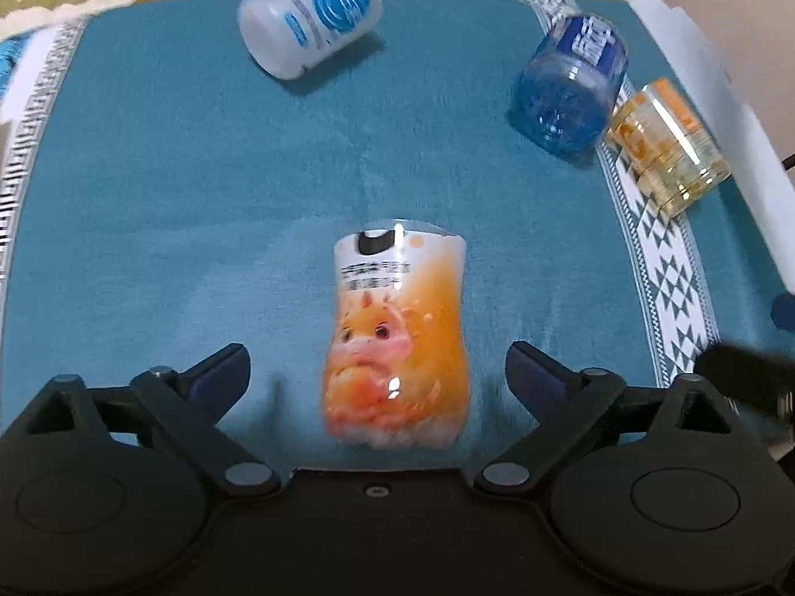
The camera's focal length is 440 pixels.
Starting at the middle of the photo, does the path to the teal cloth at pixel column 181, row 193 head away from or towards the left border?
towards
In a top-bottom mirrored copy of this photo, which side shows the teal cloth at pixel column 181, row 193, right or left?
left
